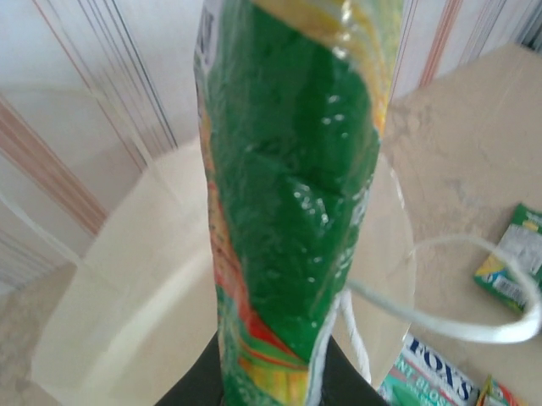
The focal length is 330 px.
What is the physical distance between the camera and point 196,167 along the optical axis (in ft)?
0.880

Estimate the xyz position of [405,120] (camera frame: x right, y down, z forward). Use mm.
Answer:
(244, -143, 583)

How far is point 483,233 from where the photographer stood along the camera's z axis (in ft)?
1.496

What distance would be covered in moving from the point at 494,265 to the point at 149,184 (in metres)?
0.416

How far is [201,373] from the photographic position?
6.4cm

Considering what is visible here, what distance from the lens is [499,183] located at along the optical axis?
1.634ft

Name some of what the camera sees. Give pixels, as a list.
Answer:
- cord handle (474, 326)

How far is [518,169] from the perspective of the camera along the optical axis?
20.07 inches

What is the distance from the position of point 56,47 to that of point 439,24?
545mm

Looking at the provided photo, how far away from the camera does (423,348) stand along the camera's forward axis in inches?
14.02

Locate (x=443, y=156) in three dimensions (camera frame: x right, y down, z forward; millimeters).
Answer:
(286, -72, 533)

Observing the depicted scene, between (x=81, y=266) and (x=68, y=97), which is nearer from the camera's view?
(x=81, y=266)

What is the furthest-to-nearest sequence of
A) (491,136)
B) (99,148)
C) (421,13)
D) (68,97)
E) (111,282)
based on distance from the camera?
1. (491,136)
2. (421,13)
3. (99,148)
4. (68,97)
5. (111,282)

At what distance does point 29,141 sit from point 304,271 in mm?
375

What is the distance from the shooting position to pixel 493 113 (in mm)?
577

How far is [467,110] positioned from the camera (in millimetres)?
586

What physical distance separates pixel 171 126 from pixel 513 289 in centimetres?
45.5

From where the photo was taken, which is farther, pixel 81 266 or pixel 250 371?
pixel 81 266
